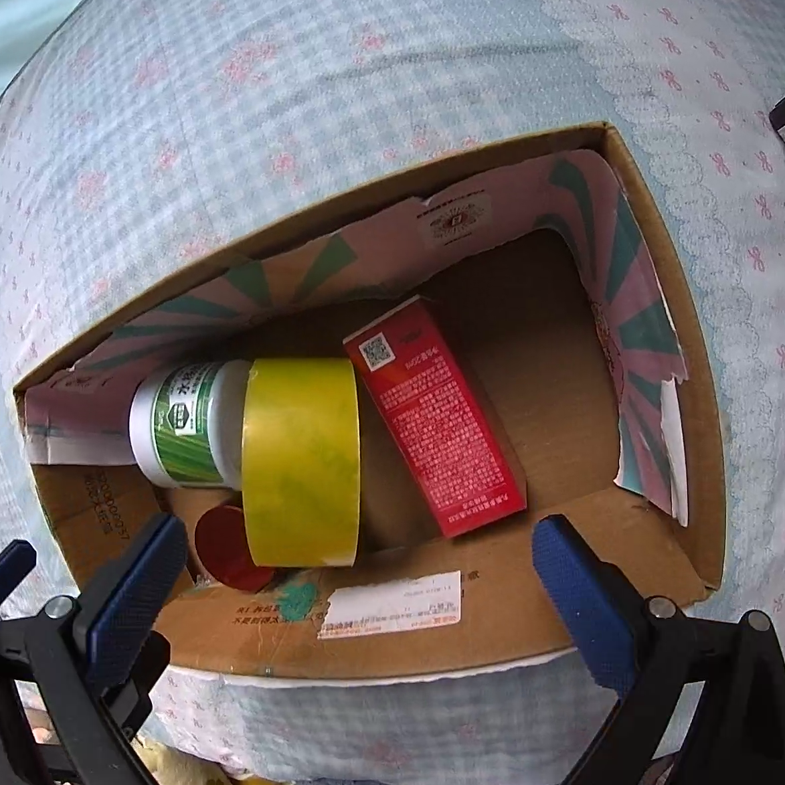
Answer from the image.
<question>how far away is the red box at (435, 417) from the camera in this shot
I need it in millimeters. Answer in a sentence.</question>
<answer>From the lens, the red box at (435, 417) is about 172 millimeters away.</answer>
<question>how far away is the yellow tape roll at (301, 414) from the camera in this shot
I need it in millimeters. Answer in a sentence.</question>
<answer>From the lens, the yellow tape roll at (301, 414) is about 149 millimeters away.</answer>
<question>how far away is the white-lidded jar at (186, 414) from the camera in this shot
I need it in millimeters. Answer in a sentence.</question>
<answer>From the lens, the white-lidded jar at (186, 414) is about 179 millimeters away.</answer>
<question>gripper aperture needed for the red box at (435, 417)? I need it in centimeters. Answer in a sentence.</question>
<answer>Width-wise, the red box at (435, 417) comes in at 4.0 centimeters.</answer>
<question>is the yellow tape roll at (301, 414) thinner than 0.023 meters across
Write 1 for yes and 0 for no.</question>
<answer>0</answer>
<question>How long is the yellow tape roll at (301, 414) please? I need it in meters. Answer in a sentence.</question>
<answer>At its longest, the yellow tape roll at (301, 414) measures roughly 0.085 meters.</answer>
